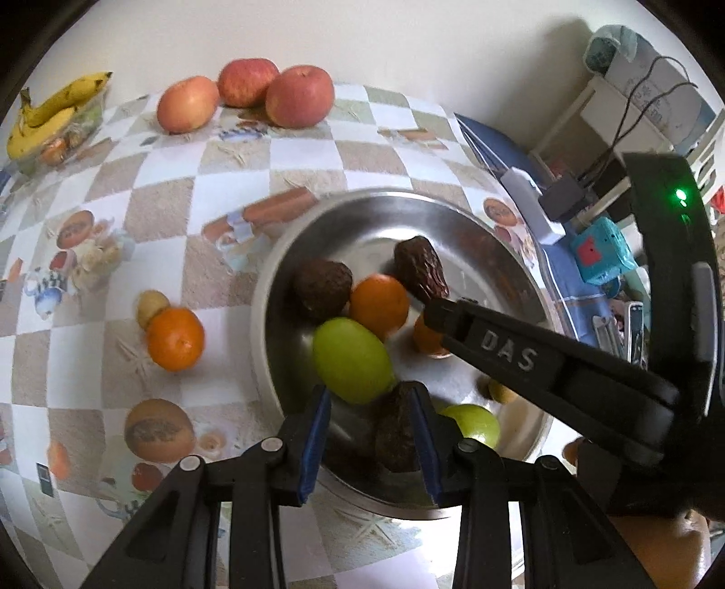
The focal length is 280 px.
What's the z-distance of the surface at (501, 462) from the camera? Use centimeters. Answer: In camera coordinates, the surface at (501, 462) has a depth of 6.7 cm.
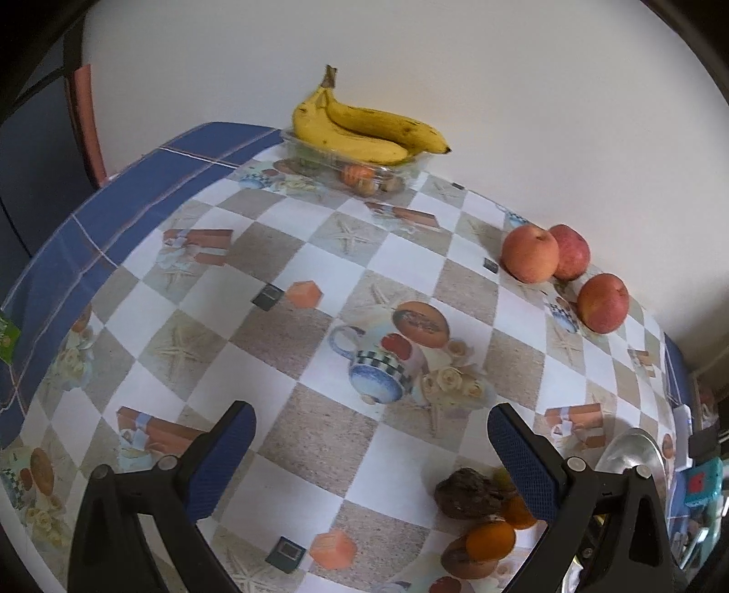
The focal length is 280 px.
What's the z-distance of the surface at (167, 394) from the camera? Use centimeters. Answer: In camera coordinates, the surface at (167, 394) has a depth of 16.9 cm.
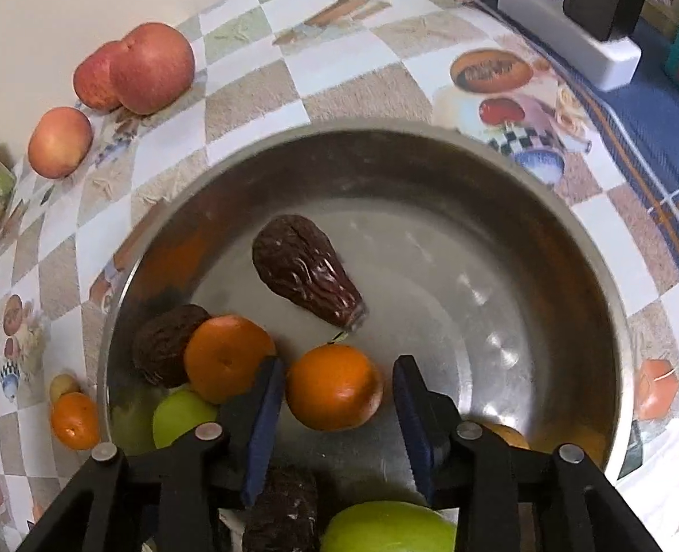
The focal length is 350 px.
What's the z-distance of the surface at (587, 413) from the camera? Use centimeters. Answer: In camera coordinates, the surface at (587, 413) has a depth of 10.2 cm.
